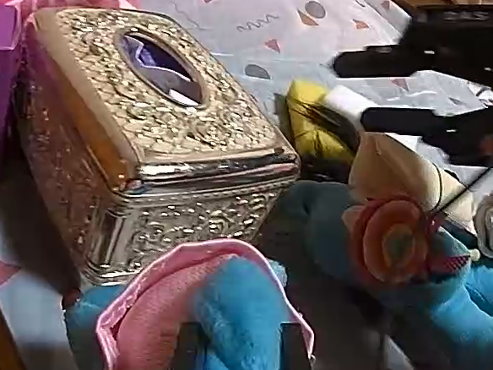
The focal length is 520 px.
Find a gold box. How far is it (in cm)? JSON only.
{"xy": [140, 162], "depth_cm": 22.9}
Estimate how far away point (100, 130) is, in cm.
23.8
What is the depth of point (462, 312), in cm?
32.4
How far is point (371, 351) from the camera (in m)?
0.330
